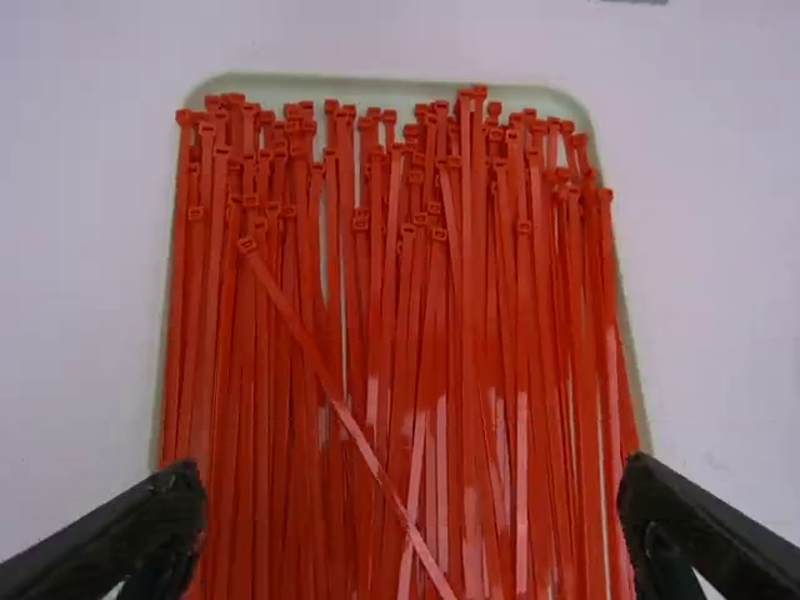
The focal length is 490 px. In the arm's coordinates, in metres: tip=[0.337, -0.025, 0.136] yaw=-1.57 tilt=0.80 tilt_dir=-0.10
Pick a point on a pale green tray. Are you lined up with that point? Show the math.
Pale green tray: at (375, 84)
Going straight down, the gripper lands at: (379, 479)
Gap right in the picture ≈ -0.007 m
Gap up in the picture ≈ 0.246 m
Picture right, in the arm's axes = (cos(yaw), sin(yaw)) = (cos(-1.57), sin(-1.57)) = (0.001, -1.000)
Picture up, in the arm's axes = (-sin(yaw), cos(yaw)) = (1.000, 0.001)
Move = gap right × picture right + gap up × picture up = -0.007 × (0.001, -1.000) + 0.246 × (1.000, 0.001) = (0.246, 0.007) m
Target = tip + move = (0.337, -0.025) + (0.246, 0.007) = (0.583, -0.018) m
Distance to move = √(0.246² + 0.007²) = 0.246 m
Lined up (within 0.02 m)? 0.246 ≥ 0.02, so no
